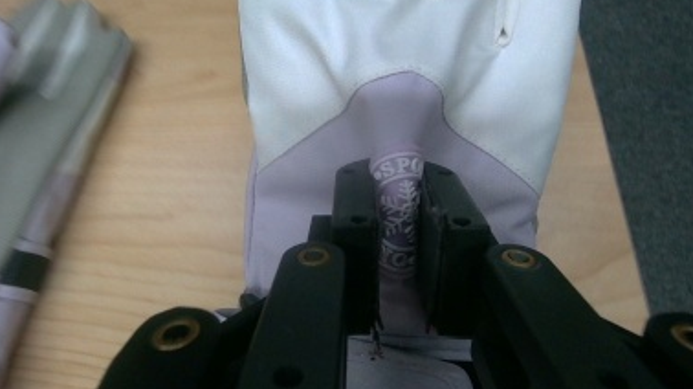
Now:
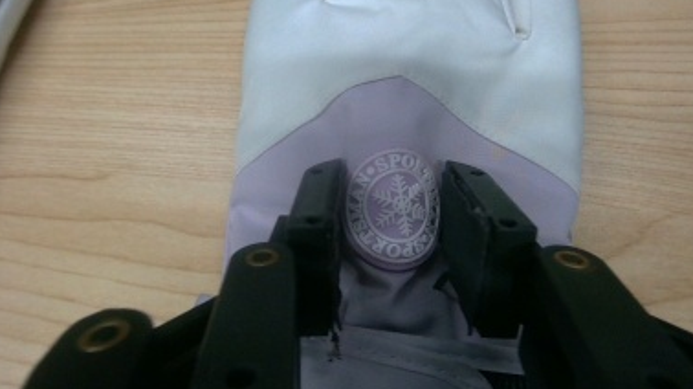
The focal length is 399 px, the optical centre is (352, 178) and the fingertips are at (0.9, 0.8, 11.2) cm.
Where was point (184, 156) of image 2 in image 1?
[226, 199]
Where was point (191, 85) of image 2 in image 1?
[229, 150]
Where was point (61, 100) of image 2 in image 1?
[138, 163]
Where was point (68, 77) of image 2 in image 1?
[142, 147]
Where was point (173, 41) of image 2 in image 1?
[215, 121]
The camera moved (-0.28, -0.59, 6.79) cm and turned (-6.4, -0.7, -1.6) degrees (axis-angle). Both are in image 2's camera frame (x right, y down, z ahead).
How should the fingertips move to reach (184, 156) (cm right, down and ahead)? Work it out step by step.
Match in image 1: (226, 199)
Lens distortion: small
Corrected for the turn = (226, 199) rotated by (6.4, 0.7, 1.6) degrees = (231, 151)
Parallax in x = 231 − 184 = 47 px
Pixels from centre = 231 − 352 = -121 px
Depth = (focal length × move right − pixels from centre × move ahead) ÷ parallax = (399 × (-0.28) − (-121) × 6.79) ÷ 47 = (-111.72 − (-821.59)) ÷ 47 = 709.87 ÷ 47 = 15.1 cm
Right of the camera = (x − centre x) × depth ÷ focal length = (184 − 352) × 15.1 ÷ 399 = -6.4 cm
Down from the camera = (y − centre y) × depth ÷ focal length = (156 − 178) × 15.1 ÷ 399 = -0.8 cm
From the fingertips = (right, down, depth) − fingertips = (-6.4, -0.8, 15.1) − (0.9, 0.8, 11.2) = (-7.3, -1.6, 3.9) cm
Would closing now pinch that exact spot? no
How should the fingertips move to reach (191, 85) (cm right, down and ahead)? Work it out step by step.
Match in image 1: (229, 150)
Lens distortion: small
Corrected for the turn = (229, 150) rotated by (6.4, 0.7, 1.6) degrees = (234, 101)
Parallax in x = 234 − 191 = 43 px
Pixels from centre = 234 − 352 = -118 px
Depth = (focal length × move right − pixels from centre × move ahead) ÷ parallax = (399 × (-0.28) − (-118) × 6.79) ÷ 43 = (-111.72 − (-801.22)) ÷ 43 = 689.5 ÷ 43 = 16.0 cm
Right of the camera = (x − centre x) × depth ÷ focal length = (191 − 352) × 16.0 ÷ 399 = -6.5 cm
Down from the camera = (y − centre y) × depth ÷ focal length = (85 − 178) × 16.0 ÷ 399 = -3.7 cm
From the fingertips = (right, down, depth) − fingertips = (-6.5, -3.7, 16.0) − (0.9, 0.8, 11.2) = (-7.4, -4.5, 4.8) cm
Would closing now pinch that exact spot? no
